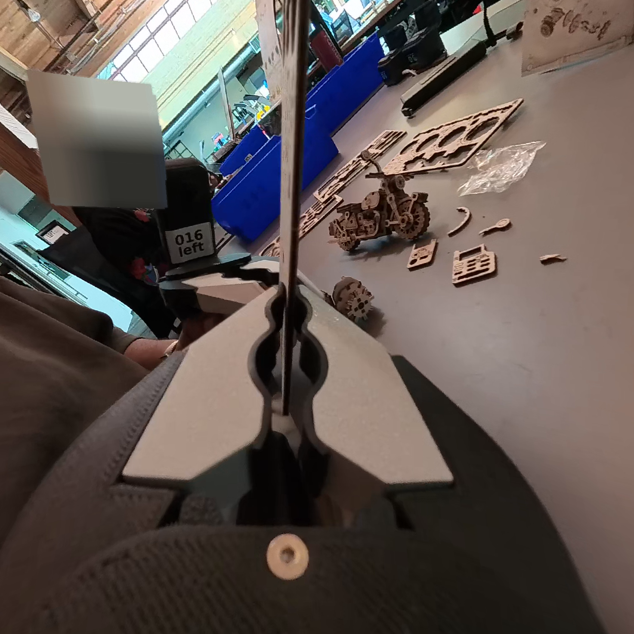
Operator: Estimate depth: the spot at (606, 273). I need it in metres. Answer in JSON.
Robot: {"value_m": 0.196}
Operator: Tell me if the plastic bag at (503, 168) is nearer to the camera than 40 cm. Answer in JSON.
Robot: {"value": true}
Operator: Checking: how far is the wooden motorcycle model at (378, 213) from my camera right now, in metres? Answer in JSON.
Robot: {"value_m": 0.344}
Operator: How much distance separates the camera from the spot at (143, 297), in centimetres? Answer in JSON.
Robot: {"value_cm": 135.2}
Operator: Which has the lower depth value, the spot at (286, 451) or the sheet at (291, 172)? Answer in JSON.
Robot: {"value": "sheet at (291, 172)"}
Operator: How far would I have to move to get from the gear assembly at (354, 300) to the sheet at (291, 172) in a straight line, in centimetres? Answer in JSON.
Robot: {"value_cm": 18.6}
